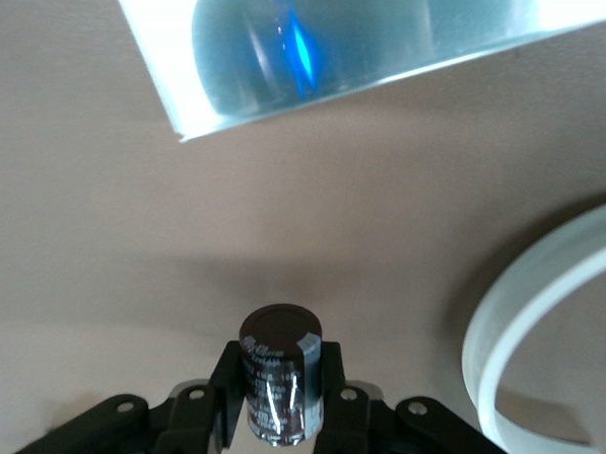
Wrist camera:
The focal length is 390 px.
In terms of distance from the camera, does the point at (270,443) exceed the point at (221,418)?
yes
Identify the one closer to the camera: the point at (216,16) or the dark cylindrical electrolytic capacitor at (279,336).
point at (216,16)
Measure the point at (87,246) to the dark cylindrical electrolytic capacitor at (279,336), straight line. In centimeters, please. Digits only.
9.6
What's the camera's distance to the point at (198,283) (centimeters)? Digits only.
17.8
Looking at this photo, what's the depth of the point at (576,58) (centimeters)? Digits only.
13.0
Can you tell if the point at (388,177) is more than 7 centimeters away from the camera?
yes
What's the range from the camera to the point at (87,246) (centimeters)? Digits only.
17.1
